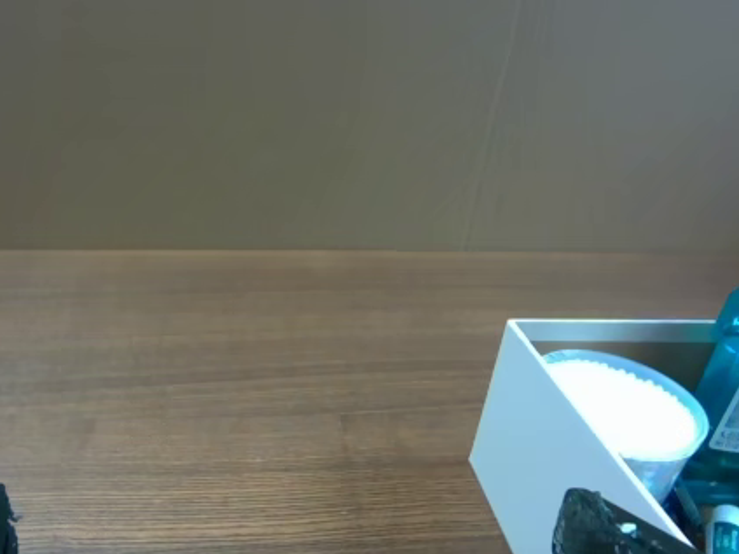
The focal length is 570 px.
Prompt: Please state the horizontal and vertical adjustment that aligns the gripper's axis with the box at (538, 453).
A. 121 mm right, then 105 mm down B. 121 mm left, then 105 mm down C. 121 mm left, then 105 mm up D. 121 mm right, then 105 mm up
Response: A

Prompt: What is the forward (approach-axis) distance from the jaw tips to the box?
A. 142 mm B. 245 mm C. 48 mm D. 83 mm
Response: A

